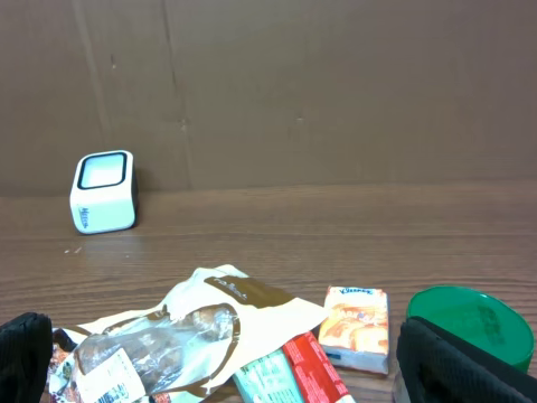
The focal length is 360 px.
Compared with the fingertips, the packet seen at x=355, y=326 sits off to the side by 10.4 cm to the right.
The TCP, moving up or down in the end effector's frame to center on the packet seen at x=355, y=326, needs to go 14.5 cm down.
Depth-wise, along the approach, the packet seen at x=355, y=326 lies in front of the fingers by 15.5 cm.
